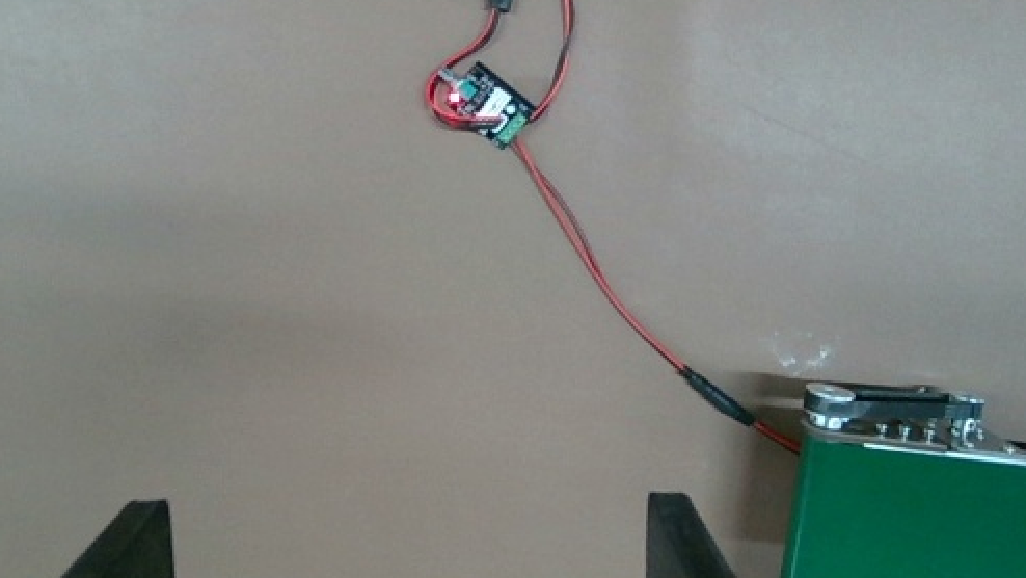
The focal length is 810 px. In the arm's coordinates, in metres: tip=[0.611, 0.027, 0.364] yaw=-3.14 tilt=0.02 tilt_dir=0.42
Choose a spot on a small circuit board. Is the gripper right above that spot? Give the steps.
Small circuit board: pixel (480, 96)
Going straight down, the gripper lands at: (461, 250)
Error right in the picture ≈ 0.014 m
Error up in the picture ≈ 0.101 m
Picture right, in the arm's axes = (cos(yaw), sin(yaw)) = (cos(-3.14), sin(-3.14)) = (-1.000, -0.002)
Picture up, in the arm's axes = (-sin(yaw), cos(yaw)) = (0.002, -1.000)
Move = error right × picture right + error up × picture up = 0.014 × (-1.000, -0.002) + 0.101 × (0.002, -1.000) = (-0.014, -0.101) m
New position = tip + move = (0.611, 0.027) + (-0.014, -0.101) = (0.597, -0.074) m
Length of the move = √((-0.014)² + (-0.101)²) = 0.102 m
Lined up (within 0.02 m)? 0.102 ≥ 0.02, so no
